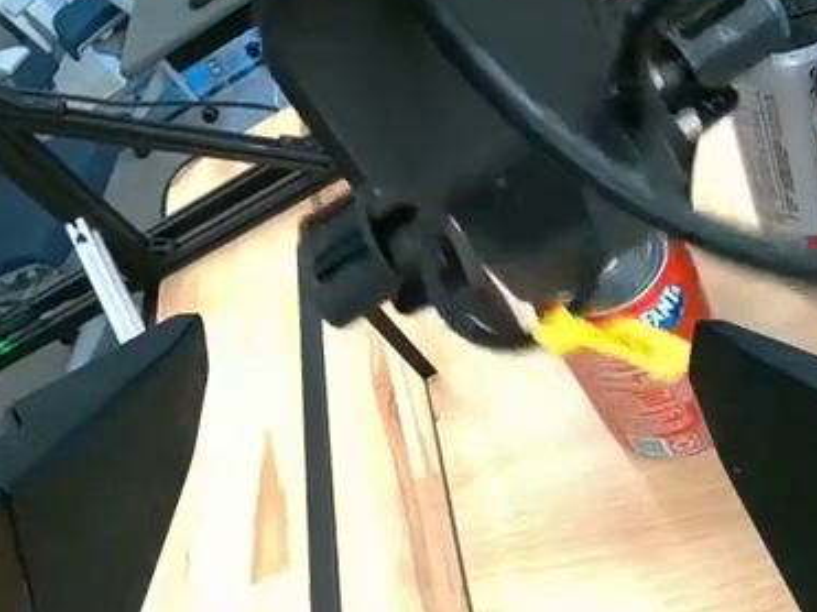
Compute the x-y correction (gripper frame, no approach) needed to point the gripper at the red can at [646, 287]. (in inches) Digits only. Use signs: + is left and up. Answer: [-3.2, -2.4]
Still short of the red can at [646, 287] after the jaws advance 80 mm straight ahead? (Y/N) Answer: Y
